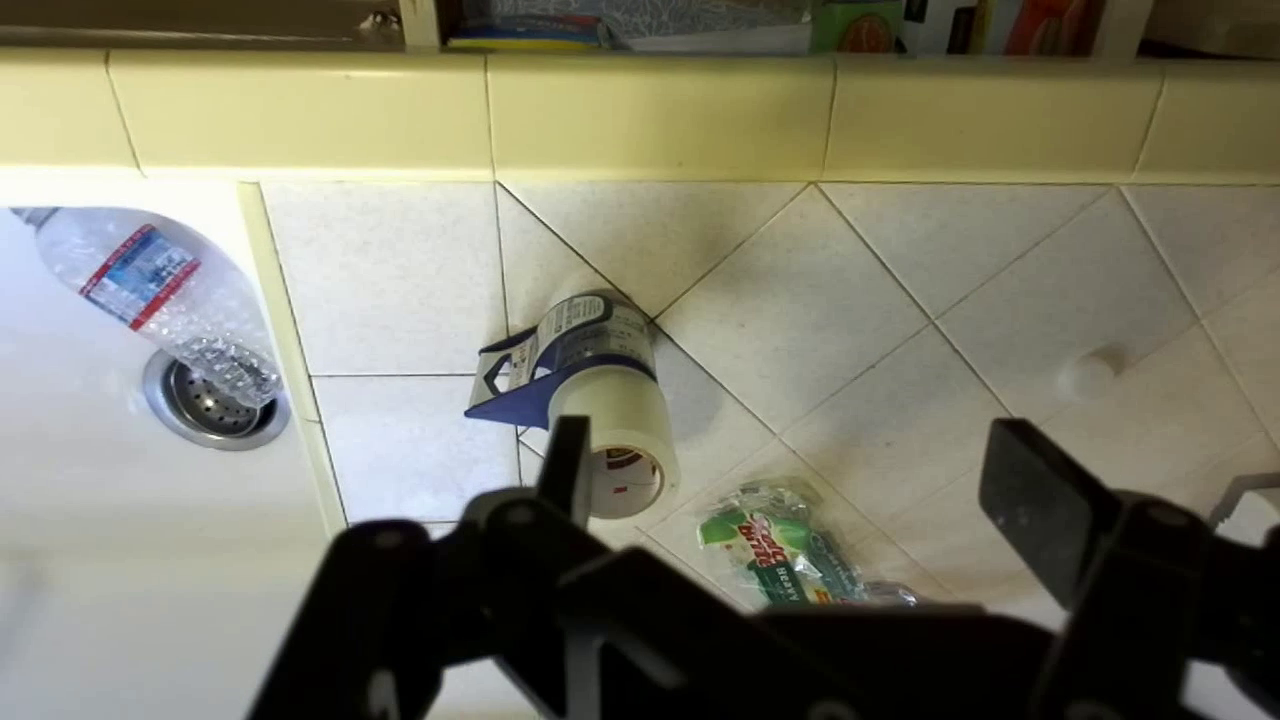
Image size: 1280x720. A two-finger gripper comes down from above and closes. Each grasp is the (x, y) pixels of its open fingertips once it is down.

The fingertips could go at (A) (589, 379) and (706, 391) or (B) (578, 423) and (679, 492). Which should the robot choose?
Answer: B

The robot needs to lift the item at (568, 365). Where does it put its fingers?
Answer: [[584, 440], [696, 446]]

